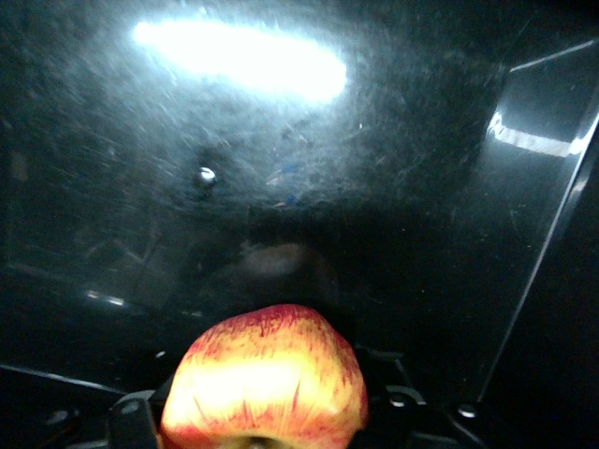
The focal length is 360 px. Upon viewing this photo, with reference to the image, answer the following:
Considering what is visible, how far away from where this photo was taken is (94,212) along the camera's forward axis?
0.150 m

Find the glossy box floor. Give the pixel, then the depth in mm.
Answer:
[282,140], 144 mm

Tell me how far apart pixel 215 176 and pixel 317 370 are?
0.085 meters

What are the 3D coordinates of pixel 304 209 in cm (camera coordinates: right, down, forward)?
(0.1, -0.8, 15.1)

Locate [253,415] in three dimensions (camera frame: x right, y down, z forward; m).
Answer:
(-0.014, 0.054, 0.103)

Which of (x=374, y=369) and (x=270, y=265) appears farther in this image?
(x=270, y=265)

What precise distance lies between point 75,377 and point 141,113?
0.124 m

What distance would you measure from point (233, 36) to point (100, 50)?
51 mm

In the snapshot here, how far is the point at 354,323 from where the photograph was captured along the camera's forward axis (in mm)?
162

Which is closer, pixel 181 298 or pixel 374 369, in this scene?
pixel 374 369

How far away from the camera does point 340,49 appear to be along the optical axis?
0.450ft

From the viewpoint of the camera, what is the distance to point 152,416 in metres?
0.105

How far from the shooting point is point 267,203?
15.0cm

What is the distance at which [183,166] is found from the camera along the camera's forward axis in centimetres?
14.7

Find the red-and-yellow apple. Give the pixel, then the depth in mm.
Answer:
[267, 375], 106 mm

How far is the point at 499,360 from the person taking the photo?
0.546 ft

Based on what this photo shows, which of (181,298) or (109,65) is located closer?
(109,65)

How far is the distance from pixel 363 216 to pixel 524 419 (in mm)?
115

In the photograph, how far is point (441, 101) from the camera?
0.141 metres
